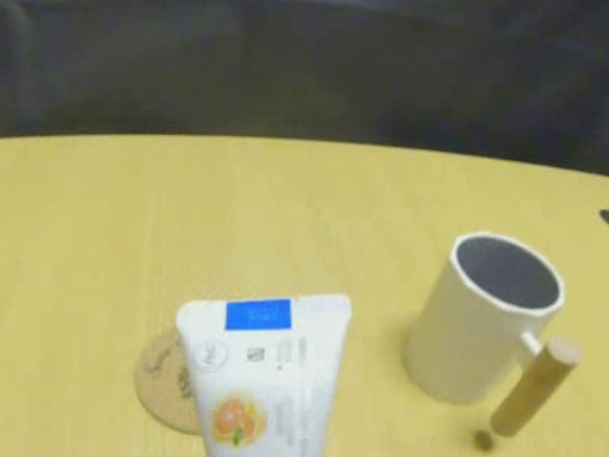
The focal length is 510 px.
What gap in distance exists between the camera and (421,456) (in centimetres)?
28.3

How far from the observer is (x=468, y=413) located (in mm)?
320

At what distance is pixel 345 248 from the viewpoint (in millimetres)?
489

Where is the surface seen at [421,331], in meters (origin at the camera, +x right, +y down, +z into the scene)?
(0.083, 0.080, 0.337)

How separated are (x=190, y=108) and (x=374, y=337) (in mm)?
555

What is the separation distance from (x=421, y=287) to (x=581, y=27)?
0.648m

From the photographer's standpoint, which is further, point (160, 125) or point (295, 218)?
point (160, 125)

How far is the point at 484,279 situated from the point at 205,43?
57.8cm

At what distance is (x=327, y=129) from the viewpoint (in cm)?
81.5

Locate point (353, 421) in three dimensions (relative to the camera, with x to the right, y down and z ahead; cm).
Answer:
(3.3, 14.1, 30.2)

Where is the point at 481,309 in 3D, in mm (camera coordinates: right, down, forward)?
(107, 52, 284)

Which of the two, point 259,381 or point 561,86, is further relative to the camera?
point 561,86

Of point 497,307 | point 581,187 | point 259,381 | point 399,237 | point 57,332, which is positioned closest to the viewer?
point 259,381

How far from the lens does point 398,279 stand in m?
0.453

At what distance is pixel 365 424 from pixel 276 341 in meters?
0.234

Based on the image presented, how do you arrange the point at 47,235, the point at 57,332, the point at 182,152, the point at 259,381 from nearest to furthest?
the point at 259,381
the point at 57,332
the point at 47,235
the point at 182,152

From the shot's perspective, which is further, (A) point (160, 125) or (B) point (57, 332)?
(A) point (160, 125)

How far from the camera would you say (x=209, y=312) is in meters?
0.107

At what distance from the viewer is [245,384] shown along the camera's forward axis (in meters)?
0.099

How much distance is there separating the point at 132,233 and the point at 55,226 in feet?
0.270

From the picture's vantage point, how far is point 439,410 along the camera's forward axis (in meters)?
0.318

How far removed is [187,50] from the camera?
0.712 meters
